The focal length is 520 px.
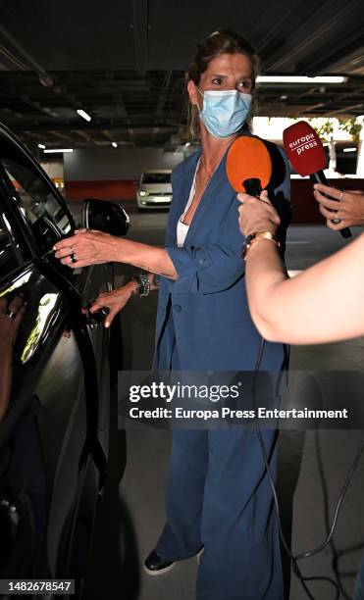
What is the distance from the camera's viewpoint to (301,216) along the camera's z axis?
46.2ft

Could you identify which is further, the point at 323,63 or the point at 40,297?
the point at 323,63

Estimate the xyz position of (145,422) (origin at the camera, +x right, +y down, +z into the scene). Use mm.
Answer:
(-214, 720, 3045)

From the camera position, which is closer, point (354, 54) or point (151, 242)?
point (354, 54)

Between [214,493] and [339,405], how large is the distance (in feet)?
6.14

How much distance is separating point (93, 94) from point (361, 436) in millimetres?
10803

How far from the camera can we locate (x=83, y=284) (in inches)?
79.0

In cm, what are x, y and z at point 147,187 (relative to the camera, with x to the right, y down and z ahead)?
(-125, -409, 1881)

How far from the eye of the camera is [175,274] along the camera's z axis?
1395mm

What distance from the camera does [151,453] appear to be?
2.76m

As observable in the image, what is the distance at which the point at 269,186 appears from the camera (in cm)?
142

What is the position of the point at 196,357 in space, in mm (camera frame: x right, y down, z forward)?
(45, 174, 1569)

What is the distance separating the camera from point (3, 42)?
18.3 ft

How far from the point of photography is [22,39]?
17.9ft

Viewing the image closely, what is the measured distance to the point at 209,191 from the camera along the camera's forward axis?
1440 millimetres

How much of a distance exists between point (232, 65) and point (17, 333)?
971mm

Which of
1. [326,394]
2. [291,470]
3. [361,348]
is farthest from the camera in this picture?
[361,348]

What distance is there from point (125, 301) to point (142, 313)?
12.6 ft

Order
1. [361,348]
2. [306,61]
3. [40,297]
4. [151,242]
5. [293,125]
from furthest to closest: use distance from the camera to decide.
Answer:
[151,242] → [306,61] → [361,348] → [293,125] → [40,297]

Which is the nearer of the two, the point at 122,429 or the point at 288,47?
the point at 122,429

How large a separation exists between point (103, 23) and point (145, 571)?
15.3 feet

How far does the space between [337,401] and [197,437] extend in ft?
5.98

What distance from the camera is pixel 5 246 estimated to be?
1633 millimetres
